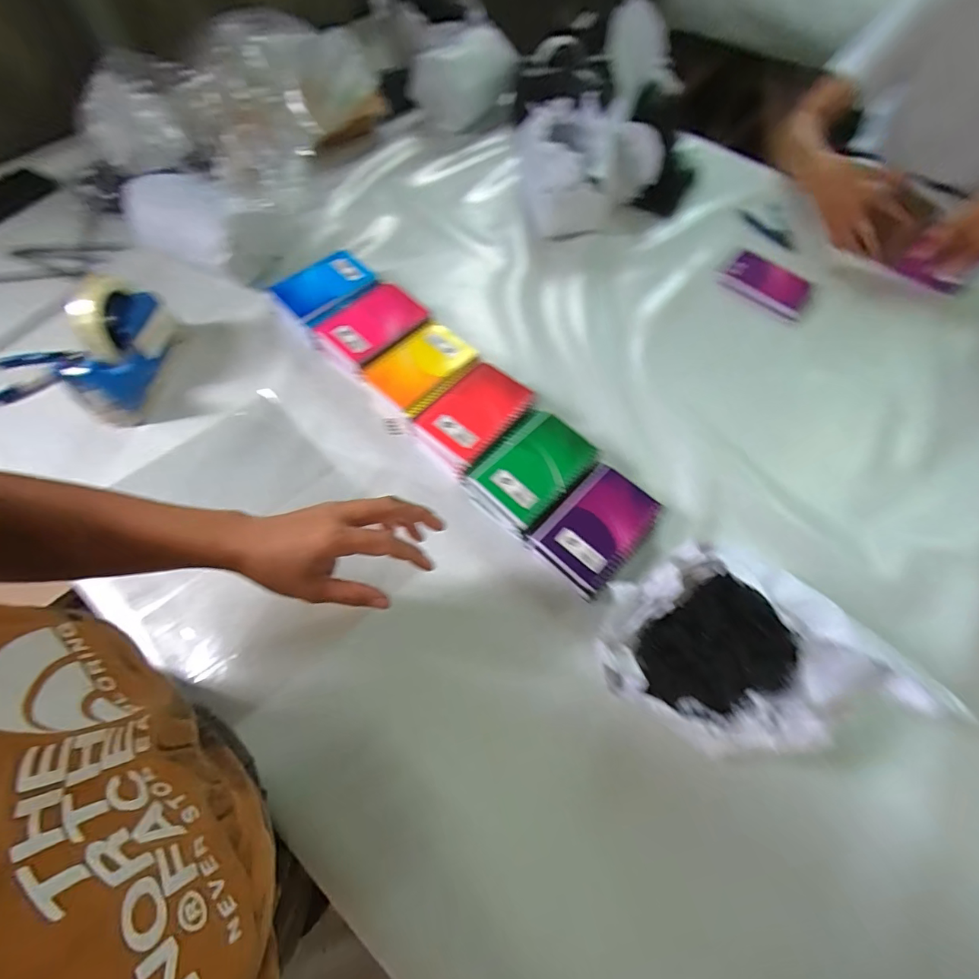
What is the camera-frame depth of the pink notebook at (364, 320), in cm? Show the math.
Opposite edges: (334, 348), (410, 297)
Actual size across the view ~ 12.3 cm
Size in pixels = sqrt((410 - 334)**2 + (348 - 297)**2) = 92 px
Focal length ~ 460 px
Distance from the camera = focal length * actual size / size in pixels = 460 * 12.3 / 92 = 61.5 cm
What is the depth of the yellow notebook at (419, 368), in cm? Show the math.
Opposite edges: (384, 396), (453, 333)
Actual size across the view ~ 12.1 cm
Size in pixels = sqrt((453 - 384)**2 + (396 - 333)**2) = 93 px
Distance from the camera = focal length * actual size / size in pixels = 460 * 12.1 / 93 = 59.8 cm
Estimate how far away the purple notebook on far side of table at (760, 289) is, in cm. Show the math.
Opposite edges: (728, 263), (807, 305)
Actual size across the view ~ 14.1 cm
Size in pixels = sqrt((807 - 728)**2 + (305 - 263)**2) = 89 px
Distance from the camera = focal length * actual size / size in pixels = 460 * 14.1 / 89 = 72.9 cm
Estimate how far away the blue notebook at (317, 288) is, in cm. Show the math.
Opposite edges: (286, 308), (365, 265)
Actual size across the view ~ 12.7 cm
Size in pixels = sqrt((365 - 286)**2 + (308 - 265)**2) = 90 px
Distance from the camera = focal length * actual size / size in pixels = 460 * 12.7 / 90 = 64.9 cm
